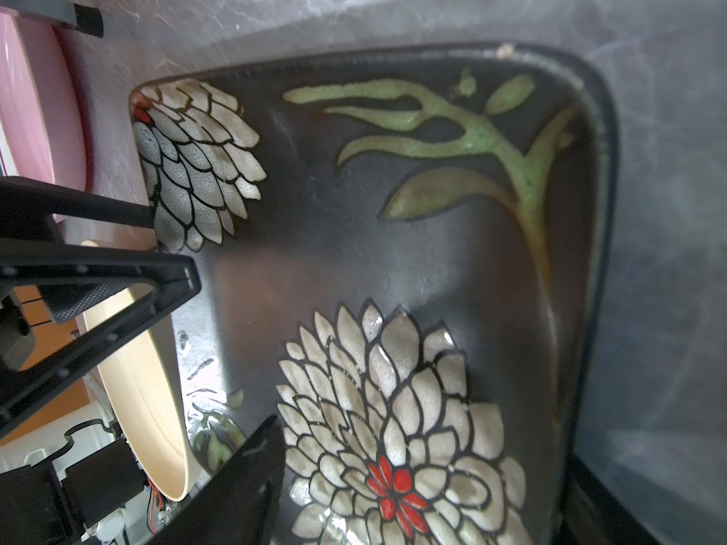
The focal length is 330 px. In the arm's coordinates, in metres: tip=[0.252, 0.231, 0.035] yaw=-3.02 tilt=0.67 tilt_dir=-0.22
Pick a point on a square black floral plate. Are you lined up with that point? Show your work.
Square black floral plate: at (381, 195)
Where the gripper would land if it went straight down: (416, 410)
Offset right in the image ≈ -0.015 m
Offset up in the image ≈ 0.062 m
Image right, in the arm's axes = (cos(yaw), sin(yaw)) = (cos(-3.02), sin(-3.02)) = (-0.993, -0.121)
Image up, in the arm's axes = (-sin(yaw), cos(yaw)) = (0.121, -0.993)
Move = offset right × image right + offset up × image up = -0.015 × (-0.993, -0.121) + 0.062 × (0.121, -0.993) = (0.022, -0.060) m
New position = tip + move = (0.252, 0.231) + (0.022, -0.060) = (0.274, 0.171) m
Distance to move = √(0.022² + (-0.060)²) = 0.064 m
Lined up (within 0.02 m)? 0.064 ≥ 0.02, so no
